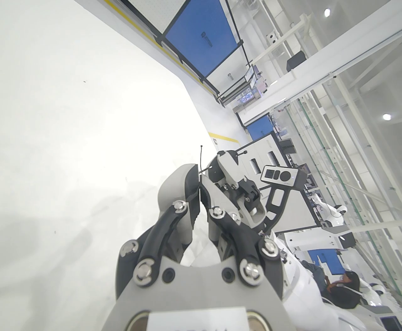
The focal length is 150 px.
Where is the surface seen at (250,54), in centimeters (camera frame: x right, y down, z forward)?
(153.2, -351.3, 410.3)

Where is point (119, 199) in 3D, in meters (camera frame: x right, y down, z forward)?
(-0.112, 0.036, 0.200)

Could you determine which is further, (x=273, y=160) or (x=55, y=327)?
(x=273, y=160)

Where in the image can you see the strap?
[201, 156]

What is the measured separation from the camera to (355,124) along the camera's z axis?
3.40 metres

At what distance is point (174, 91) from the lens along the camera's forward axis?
19.22 inches

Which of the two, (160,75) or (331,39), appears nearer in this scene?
(160,75)

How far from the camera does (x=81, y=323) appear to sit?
12.4 centimetres

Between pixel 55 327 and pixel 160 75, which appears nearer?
pixel 55 327

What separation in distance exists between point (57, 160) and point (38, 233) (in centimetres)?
8.1

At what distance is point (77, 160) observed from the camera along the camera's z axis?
179 mm

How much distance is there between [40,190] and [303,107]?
5.42 meters

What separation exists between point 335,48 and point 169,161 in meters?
4.19

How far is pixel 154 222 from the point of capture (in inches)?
8.97

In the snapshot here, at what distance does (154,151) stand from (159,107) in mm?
155

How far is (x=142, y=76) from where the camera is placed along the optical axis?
1.217 feet

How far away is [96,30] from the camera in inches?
11.56

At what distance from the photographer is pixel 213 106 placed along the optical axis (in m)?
2.81
